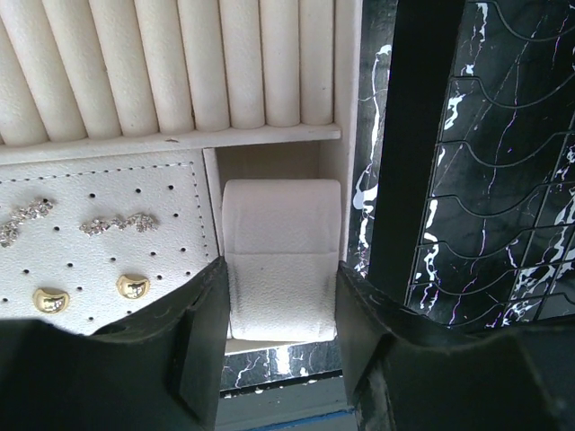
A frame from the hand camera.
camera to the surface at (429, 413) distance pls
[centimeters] About 5.7 cm.
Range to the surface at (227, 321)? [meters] The camera is 0.129 m from the surface at (227, 321).
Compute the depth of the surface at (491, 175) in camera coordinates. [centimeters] 25.0 cm or so.
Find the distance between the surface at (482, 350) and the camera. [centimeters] 4.1 cm.
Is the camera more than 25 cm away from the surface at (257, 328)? No
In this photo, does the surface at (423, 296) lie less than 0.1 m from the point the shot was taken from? No
